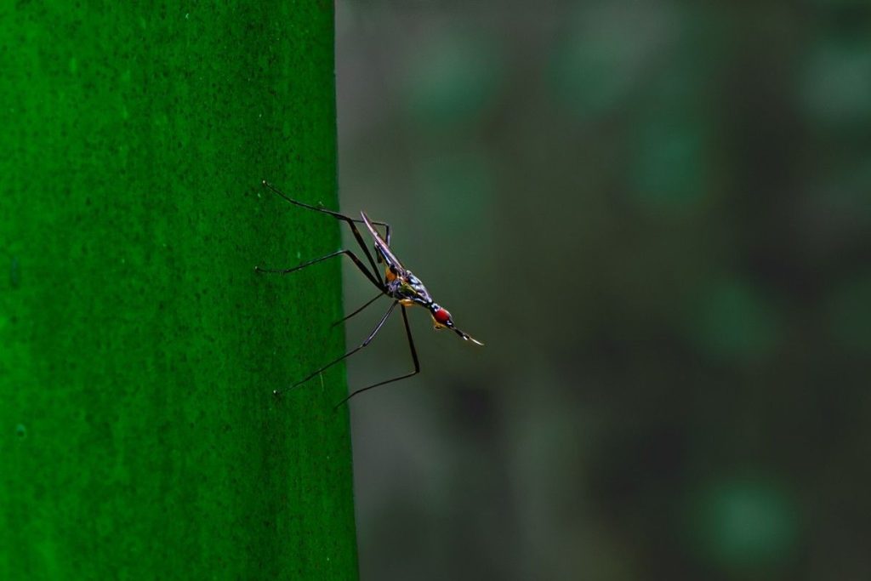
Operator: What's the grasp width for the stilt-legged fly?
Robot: It's about 16 millimetres across.
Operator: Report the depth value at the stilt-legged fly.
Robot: 92 millimetres or so.
